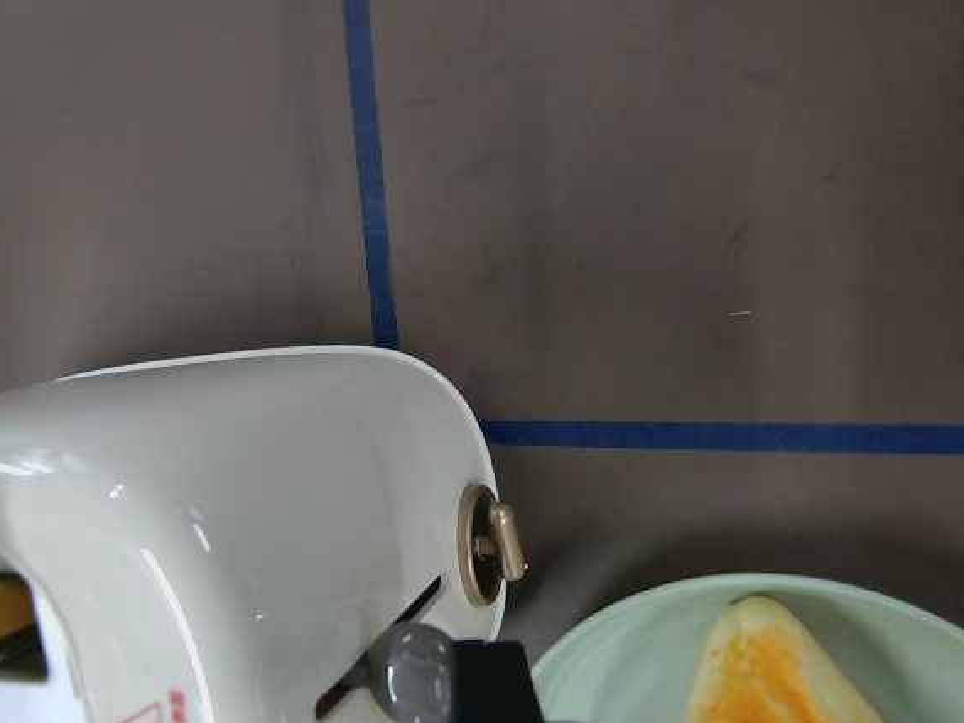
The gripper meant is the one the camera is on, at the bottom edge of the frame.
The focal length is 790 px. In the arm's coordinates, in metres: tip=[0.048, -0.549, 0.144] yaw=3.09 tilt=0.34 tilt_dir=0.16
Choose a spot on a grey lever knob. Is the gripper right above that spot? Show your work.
Grey lever knob: at (409, 674)
Going straight down, the gripper lands at: (581, 496)
Offset right in the image ≈ -0.016 m
Offset up in the image ≈ 0.001 m
Image right, in the arm's axes = (cos(yaw), sin(yaw)) = (cos(3.09), sin(3.09)) = (-0.999, 0.052)
Image up, in the arm's axes = (-sin(yaw), cos(yaw)) = (-0.052, -0.999)
Move = offset right · image right + offset up · image up = -0.016 · (-0.999, 0.052) + 0.001 · (-0.052, -0.999) = (0.016, -0.002) m
New position = tip + move = (0.048, -0.549) + (0.016, -0.002) = (0.064, -0.551) m
Distance to move = √(0.016² + (-0.002)²) = 0.016 m
Lined up (within 0.02 m)? 0.016 < 0.02, so yes
